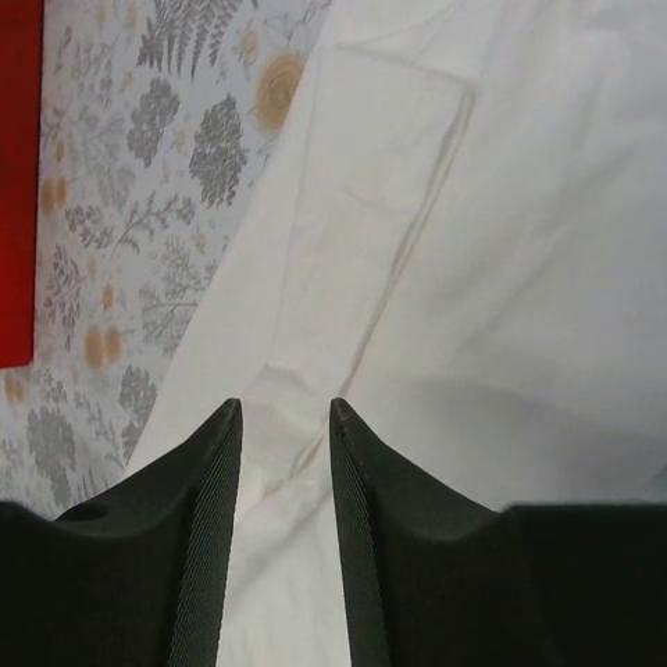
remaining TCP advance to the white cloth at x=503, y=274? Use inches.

2.4

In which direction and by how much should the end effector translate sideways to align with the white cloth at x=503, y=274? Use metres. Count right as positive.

+0.077

